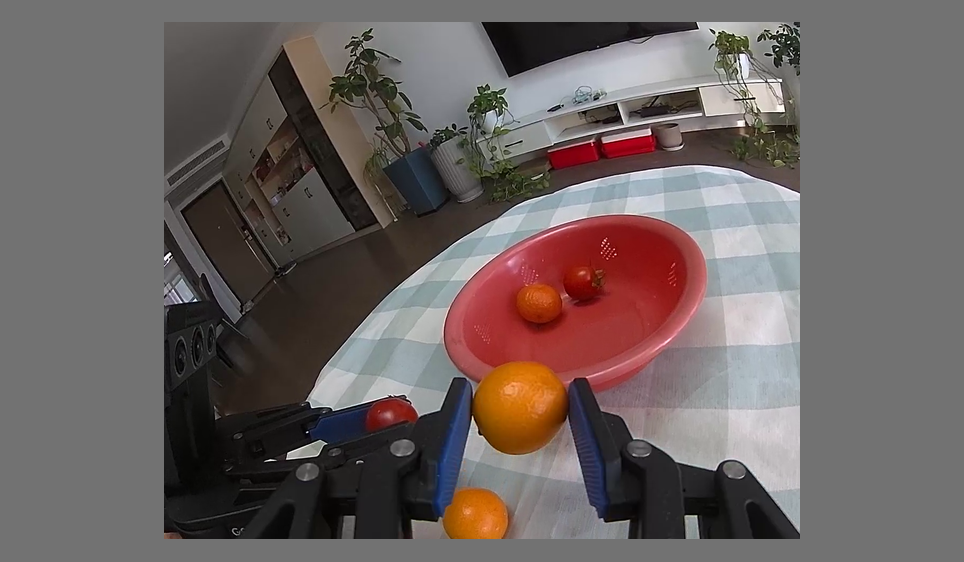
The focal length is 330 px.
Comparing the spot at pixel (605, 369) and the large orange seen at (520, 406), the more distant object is the spot at pixel (605, 369).
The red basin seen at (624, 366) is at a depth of 5.7in.
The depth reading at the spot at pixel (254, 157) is 135.8in.
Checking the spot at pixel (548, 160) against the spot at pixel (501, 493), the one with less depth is the spot at pixel (501, 493).
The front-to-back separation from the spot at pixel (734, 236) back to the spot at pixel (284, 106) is 96.1in.
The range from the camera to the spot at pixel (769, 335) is 6.4in.
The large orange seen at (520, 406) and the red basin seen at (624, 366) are 2.7in apart.
